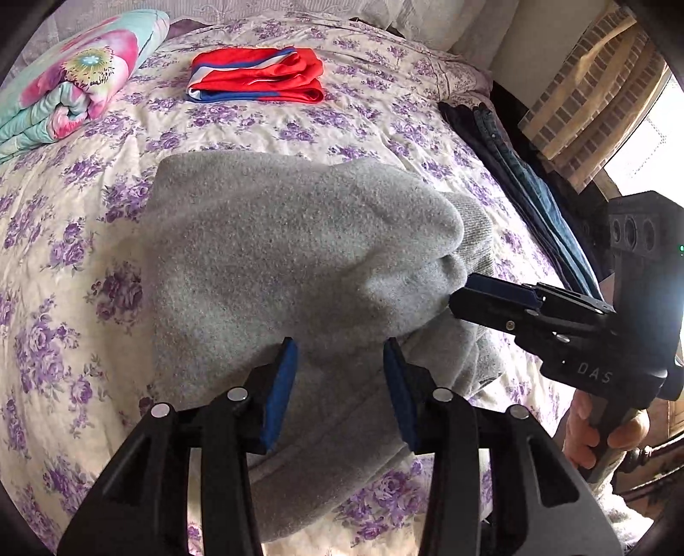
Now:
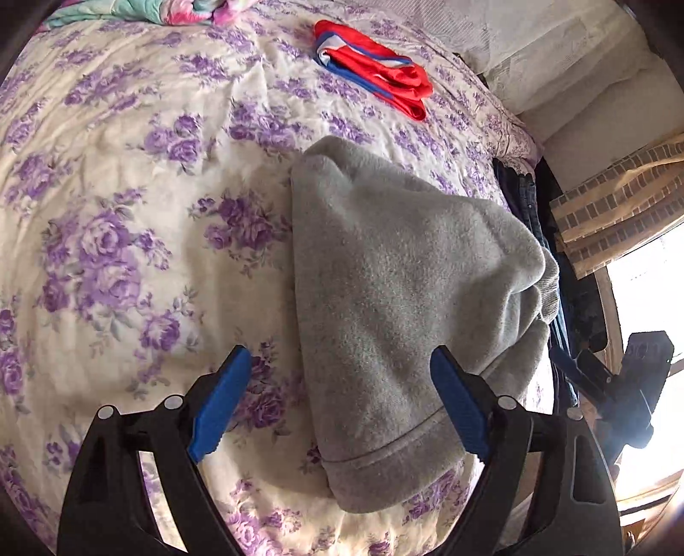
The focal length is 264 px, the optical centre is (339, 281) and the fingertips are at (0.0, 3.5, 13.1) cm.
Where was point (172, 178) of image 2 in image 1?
[69, 279]
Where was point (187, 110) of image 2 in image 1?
[70, 219]
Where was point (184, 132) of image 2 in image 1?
[70, 239]
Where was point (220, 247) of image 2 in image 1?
[108, 318]
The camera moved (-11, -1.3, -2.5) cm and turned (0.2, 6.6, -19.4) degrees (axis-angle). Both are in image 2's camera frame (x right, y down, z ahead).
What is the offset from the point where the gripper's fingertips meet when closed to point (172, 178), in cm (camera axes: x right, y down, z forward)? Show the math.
Match in image 1: (69, 279)
Lens distortion: too large to triangulate
Depth by eye ≈ 11.9 cm
Right of the camera ≈ -9.4 cm
Down from the camera ≈ -5.8 cm
From the fingertips = (right, down, depth) - fingertips = (-9.4, -5.8, 11.9) - (0.0, 3.5, 13.1) = (-9.4, -9.3, -1.2) cm
Is that point where the fingertips would close? no
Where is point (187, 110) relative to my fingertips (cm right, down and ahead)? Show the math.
Match in image 1: (70, 219)
Lens distortion: too large to triangulate
Depth by eye ≈ 13.0 cm
Right of the camera ≈ -10.5 cm
Down from the camera ≈ -11.7 cm
From the fingertips = (right, down, depth) - fingertips = (-10.5, -11.7, 13.0) - (0.0, 3.5, 13.1) = (-10.5, -15.2, -0.1) cm
Is that point where the fingertips would close? no
